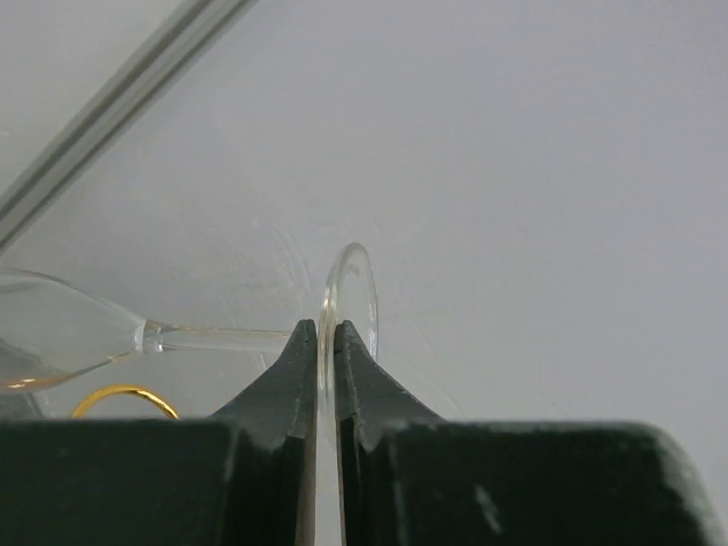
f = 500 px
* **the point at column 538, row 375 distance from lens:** 377 mm
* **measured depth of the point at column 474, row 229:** 380 mm
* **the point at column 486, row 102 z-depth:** 367 mm
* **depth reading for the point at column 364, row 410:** 82 mm
